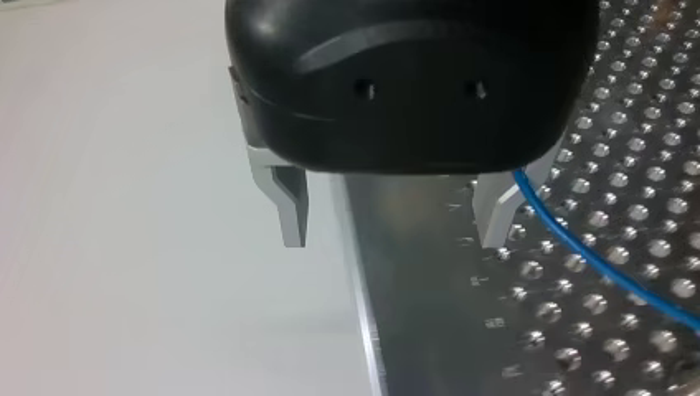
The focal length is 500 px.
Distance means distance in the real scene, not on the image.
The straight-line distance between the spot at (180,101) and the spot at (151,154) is 1.8 inches.
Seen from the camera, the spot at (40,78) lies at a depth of 12.4 inches.
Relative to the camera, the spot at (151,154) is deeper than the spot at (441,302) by 2.6 inches.
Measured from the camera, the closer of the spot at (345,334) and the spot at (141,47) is the spot at (345,334).
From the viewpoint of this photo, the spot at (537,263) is 8.7 inches away.
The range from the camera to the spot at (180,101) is 12.0 inches.
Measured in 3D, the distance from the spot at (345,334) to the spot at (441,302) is 1.7 inches.
